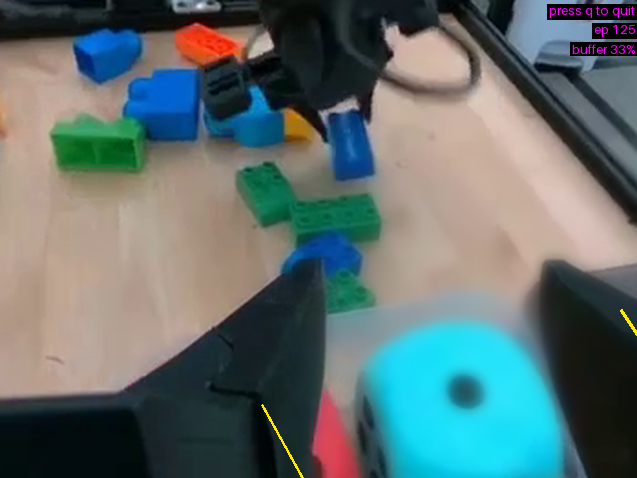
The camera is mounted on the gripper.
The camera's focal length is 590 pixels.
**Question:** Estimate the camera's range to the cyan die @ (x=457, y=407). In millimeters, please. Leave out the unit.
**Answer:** 256

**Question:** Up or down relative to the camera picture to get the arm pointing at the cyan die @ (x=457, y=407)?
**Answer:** down

